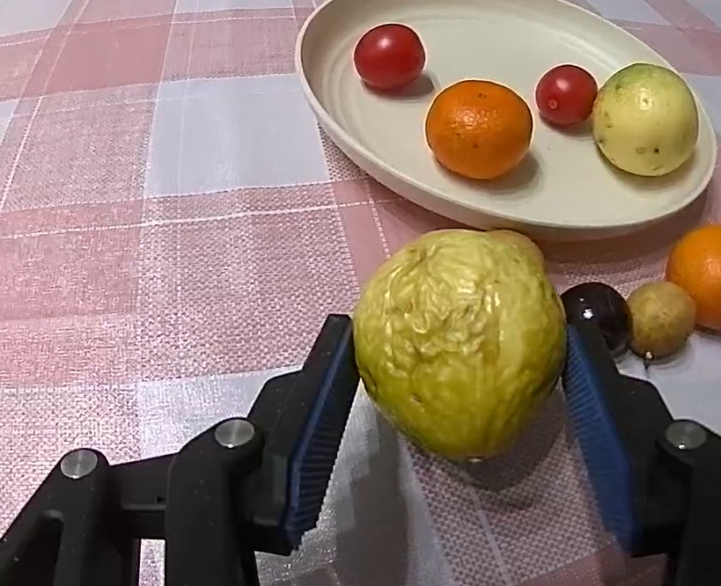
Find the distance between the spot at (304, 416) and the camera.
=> Estimated at 9.3cm.
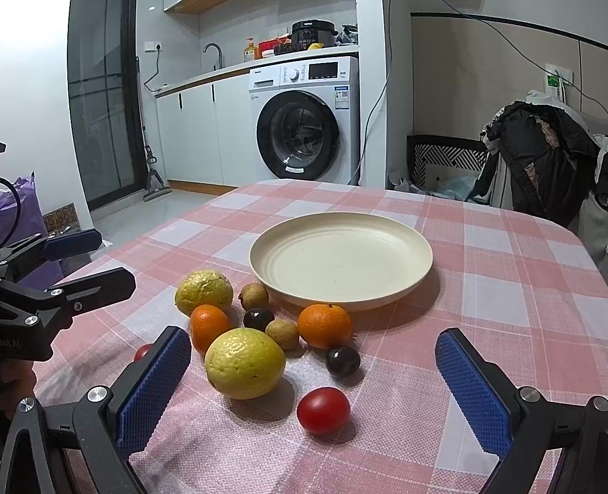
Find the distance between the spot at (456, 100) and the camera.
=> Estimated at 135.3cm.
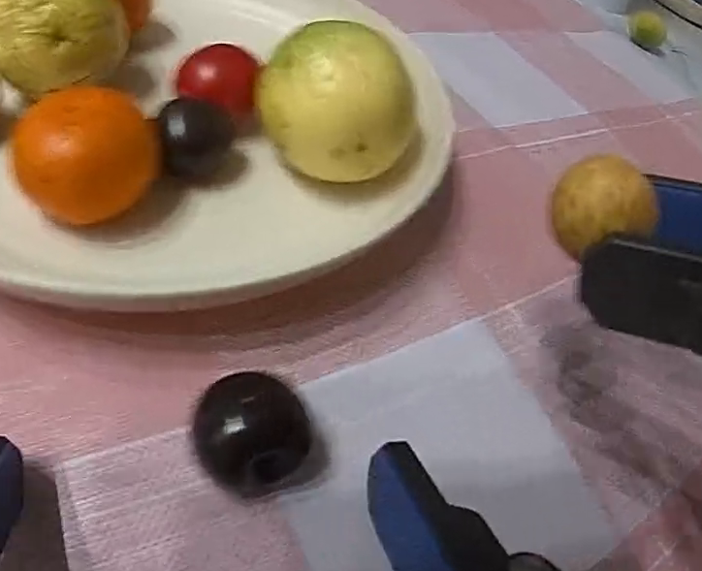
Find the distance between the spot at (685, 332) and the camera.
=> Estimated at 9.4cm.
